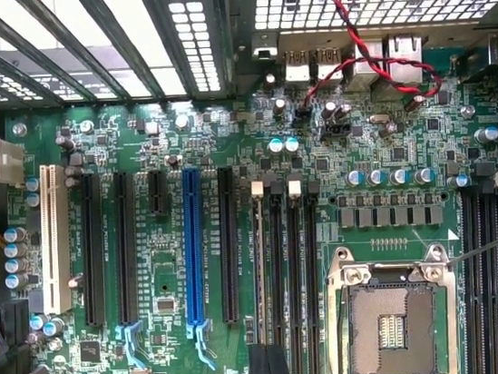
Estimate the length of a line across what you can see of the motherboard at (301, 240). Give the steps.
Physical span ≈ 27.4 cm
Endpoints: (8, 252), (469, 234)
Span in pixels = √((469 − 8)² + (252 − 234)²) = 461 px
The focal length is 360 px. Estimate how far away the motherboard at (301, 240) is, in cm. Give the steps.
Depth = focal length × physical span ÷ span in pixels = 360 × 27.4 ÷ 461 = 21.4 cm
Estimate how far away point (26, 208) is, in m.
0.21
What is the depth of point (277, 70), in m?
0.21
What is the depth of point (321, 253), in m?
0.21
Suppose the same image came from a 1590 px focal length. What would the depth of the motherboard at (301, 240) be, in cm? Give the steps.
Depth = focal length × physical span ÷ span in pixels = 1590 × 27.4 ÷ 461 = 94.5 cm
